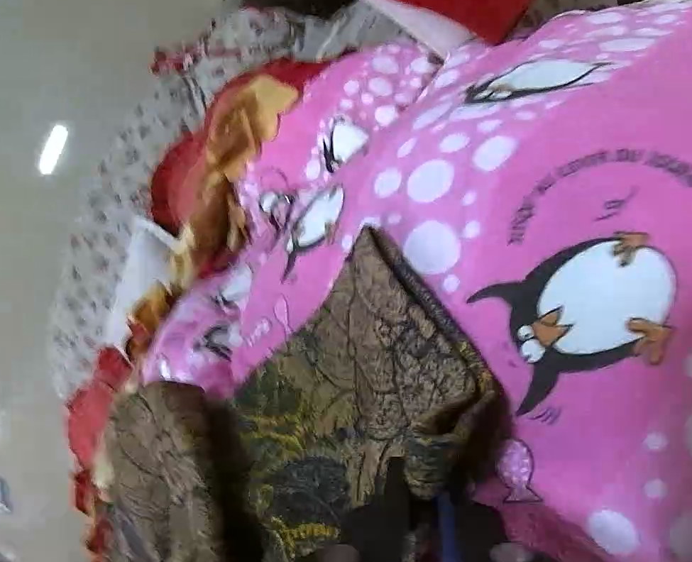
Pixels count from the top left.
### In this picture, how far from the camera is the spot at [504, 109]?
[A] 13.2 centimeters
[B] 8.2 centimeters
A

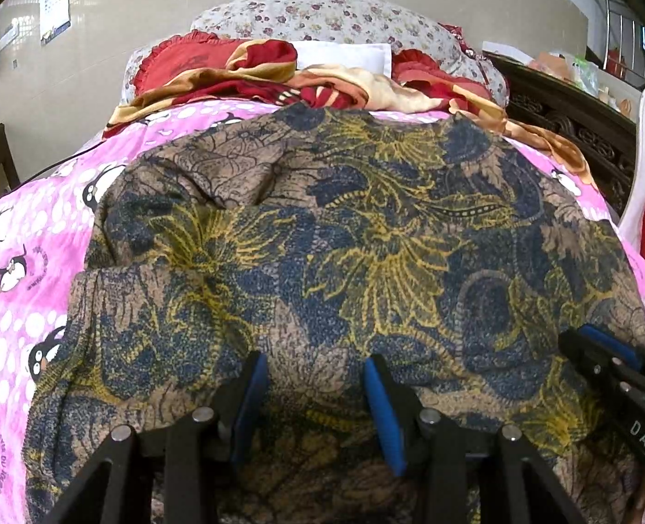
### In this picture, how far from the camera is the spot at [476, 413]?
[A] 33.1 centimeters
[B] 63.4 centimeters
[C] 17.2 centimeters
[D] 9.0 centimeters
D

